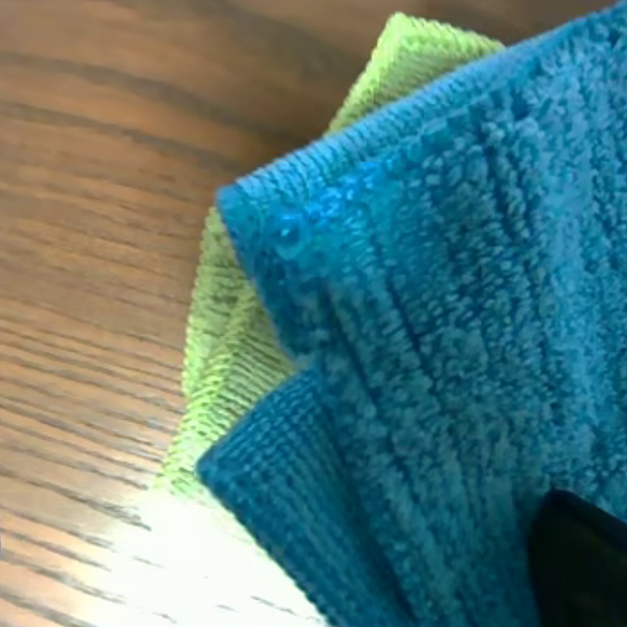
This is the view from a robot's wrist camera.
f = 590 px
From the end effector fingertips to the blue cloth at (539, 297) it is 2.3 in.
